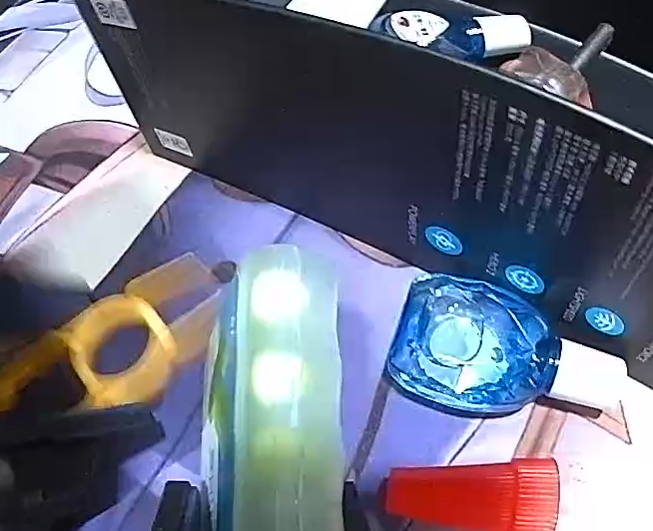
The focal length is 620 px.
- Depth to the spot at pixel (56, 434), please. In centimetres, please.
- 11.6 centimetres
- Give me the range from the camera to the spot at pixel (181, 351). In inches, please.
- 6.1 inches
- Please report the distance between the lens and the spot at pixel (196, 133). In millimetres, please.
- 167 millimetres
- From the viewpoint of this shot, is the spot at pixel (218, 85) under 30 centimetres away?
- Yes
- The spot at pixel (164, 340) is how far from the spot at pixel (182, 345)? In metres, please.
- 0.005 metres
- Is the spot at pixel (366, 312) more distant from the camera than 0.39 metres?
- No
